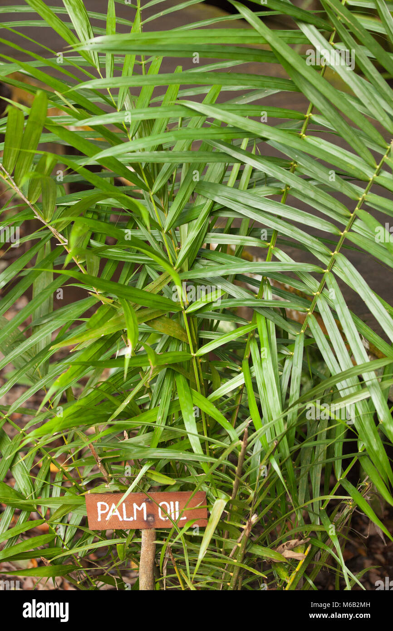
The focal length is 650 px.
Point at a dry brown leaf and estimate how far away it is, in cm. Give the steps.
Location: (289, 549)
Edges: (271, 559), (309, 540)
Size in the image = √((309 - 271)² + (559 - 540)²) = 42 px
Physical size ≈ 10.2 cm
Depth = focal length · physical size / size in the image = 650 · 10.2 / 42 = 157.9 cm
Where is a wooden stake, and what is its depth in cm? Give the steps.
Location: (147, 559)
Edges: (145, 590), (149, 528)
Size in the image = √((149 - 145)² + (590 - 528)²) = 62 px
Physical size ≈ 16.1 cm
Depth = focal length · physical size / size in the image = 650 · 16.1 / 62 = 168.8 cm
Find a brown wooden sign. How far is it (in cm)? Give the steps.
Location: (145, 510)
Edges: (87, 512), (206, 509)
Size in the image = √((206 - 87)² + (512 - 509)²) = 119 px
Physical size ≈ 29.2 cm
Depth = focal length · physical size / size in the image = 650 · 29.2 / 119 = 159.5 cm
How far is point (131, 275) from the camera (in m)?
1.753
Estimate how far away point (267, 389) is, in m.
1.566
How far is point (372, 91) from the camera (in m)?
1.400
